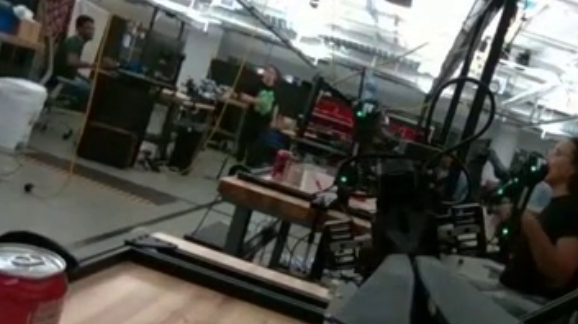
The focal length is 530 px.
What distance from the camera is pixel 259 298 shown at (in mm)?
785

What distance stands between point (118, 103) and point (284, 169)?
3.840 m

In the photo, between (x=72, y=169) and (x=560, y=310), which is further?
(x=72, y=169)

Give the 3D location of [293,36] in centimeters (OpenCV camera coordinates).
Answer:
(7.3, -128.7, 560.8)

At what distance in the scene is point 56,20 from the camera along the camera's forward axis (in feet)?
18.209

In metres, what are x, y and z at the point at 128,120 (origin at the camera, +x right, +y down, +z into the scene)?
(-1.586, -0.411, 5.676)

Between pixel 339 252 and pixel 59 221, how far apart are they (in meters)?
3.433

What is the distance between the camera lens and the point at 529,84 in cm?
504.8

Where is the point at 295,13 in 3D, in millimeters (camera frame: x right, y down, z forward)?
(90, -1516, 5587)

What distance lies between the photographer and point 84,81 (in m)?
5.681

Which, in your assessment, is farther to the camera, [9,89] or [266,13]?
[266,13]

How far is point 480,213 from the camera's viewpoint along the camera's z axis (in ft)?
1.914

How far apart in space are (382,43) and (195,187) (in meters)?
2.423

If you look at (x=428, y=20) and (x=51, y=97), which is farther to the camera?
(x=51, y=97)

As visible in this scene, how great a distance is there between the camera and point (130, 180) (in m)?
5.374

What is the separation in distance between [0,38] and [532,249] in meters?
4.543

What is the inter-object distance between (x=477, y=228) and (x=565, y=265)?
1.484 m

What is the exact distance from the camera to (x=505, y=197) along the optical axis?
1913 millimetres

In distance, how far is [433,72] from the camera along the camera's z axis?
5.234 meters

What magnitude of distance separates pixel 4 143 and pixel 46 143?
0.572 metres

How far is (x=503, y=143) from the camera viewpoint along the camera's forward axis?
5.177 meters

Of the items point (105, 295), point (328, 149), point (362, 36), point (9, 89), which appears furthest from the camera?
point (362, 36)

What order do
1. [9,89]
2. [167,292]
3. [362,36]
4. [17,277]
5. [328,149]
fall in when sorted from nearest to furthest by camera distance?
[17,277] < [167,292] < [328,149] < [9,89] < [362,36]
